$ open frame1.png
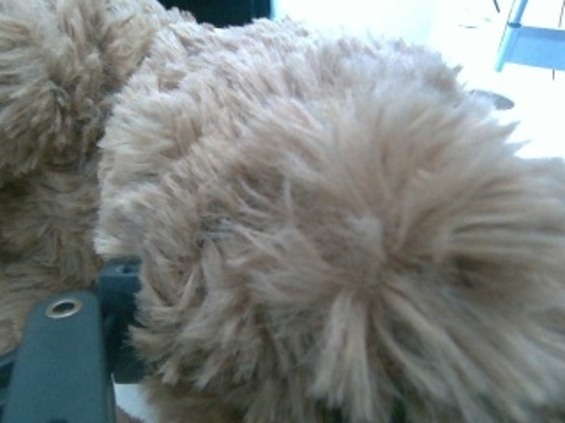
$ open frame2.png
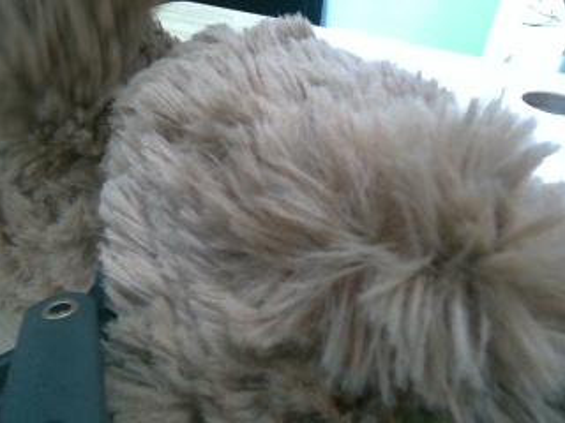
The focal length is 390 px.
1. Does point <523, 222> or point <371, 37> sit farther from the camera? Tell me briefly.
Point <371, 37>, I'd say.
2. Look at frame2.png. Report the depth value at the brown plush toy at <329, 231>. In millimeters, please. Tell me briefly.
Maybe 68 mm.
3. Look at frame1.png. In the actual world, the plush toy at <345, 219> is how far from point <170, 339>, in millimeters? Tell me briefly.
That's roughly 40 mm.
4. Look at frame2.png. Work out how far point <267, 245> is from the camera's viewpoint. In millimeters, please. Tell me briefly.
Maybe 70 mm.
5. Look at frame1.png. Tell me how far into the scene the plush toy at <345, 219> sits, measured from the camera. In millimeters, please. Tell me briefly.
68 mm, roughly.
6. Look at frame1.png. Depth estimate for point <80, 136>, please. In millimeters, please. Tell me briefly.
It's roughly 117 mm from the lens.
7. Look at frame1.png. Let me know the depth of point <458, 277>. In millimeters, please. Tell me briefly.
Close to 64 mm.
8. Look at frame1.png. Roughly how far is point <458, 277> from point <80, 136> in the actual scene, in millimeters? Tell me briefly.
roughly 111 mm
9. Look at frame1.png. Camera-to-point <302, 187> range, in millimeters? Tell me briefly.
It's roughly 70 mm from the lens.
